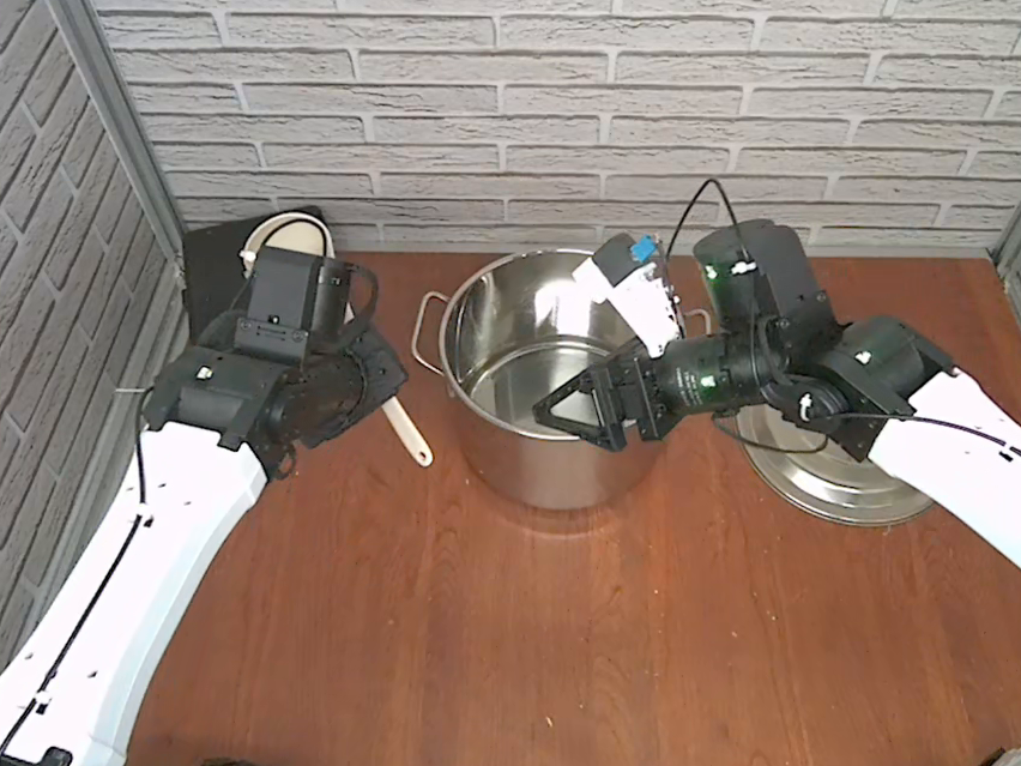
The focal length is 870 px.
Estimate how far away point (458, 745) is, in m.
0.820
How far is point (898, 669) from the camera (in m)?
0.872
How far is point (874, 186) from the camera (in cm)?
119.1
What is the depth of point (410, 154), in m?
1.150
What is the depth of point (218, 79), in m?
1.063
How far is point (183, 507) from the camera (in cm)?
46.9
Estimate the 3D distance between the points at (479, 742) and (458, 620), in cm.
12.1
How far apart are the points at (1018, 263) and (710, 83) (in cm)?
55.0
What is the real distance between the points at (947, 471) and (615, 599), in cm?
49.2
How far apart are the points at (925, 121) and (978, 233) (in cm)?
22.9
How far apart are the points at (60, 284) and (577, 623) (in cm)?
68.1
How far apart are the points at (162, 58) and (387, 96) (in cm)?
26.7
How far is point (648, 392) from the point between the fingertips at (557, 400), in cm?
10.6
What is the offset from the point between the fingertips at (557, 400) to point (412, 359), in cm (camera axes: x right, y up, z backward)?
-14.9, 2.9, -19.5
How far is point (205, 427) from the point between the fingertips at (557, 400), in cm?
29.0
